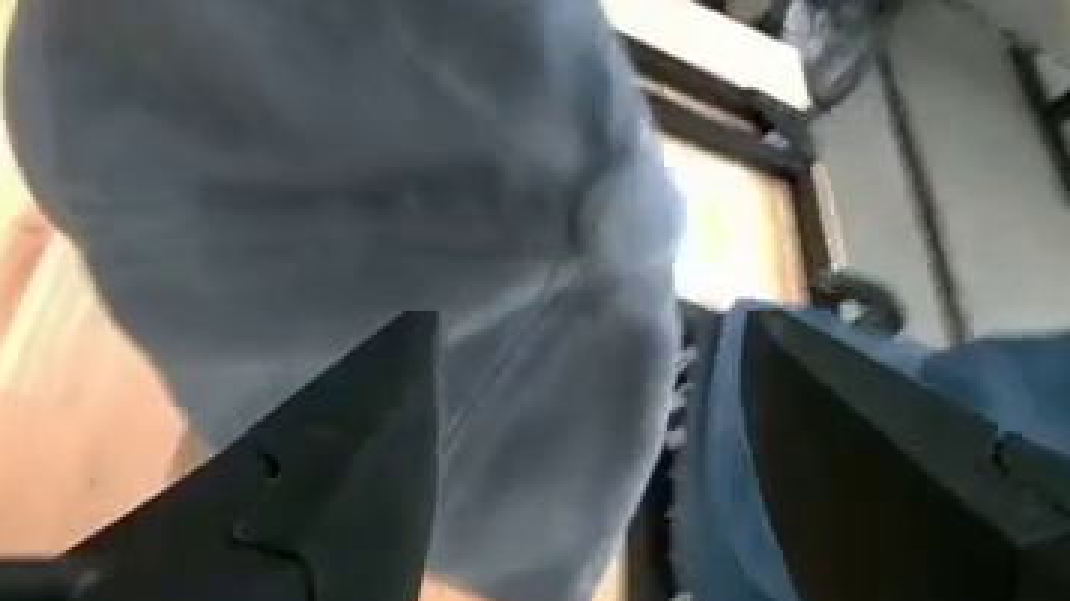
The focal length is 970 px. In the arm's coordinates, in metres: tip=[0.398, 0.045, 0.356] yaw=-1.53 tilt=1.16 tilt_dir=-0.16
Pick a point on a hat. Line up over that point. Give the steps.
Hat: pixel (336, 133)
Going straight down, the gripper lands: below the picture
Error right in the picture ≈ -0.032 m
Error up in the picture ≈ 0.035 m
Picture right, in the arm's axes = (cos(yaw), sin(yaw)) = (cos(-1.53), sin(-1.53)) = (0.041, -0.999)
Picture up, in the arm's axes = (-sin(yaw), cos(yaw)) = (0.999, 0.041)
Move = error right * picture right + error up * picture up = -0.032 * (0.041, -0.999) + 0.035 * (0.999, 0.041) = (0.034, 0.033) m
Target = tip + move = (0.398, 0.045) + (0.034, 0.033) = (0.432, 0.078) m
Distance to move = sqrt(0.034^2 + 0.033^2) = 0.047 m
Lined up to begin with (within 0.02 m)? 0.047 >= 0.02, so no
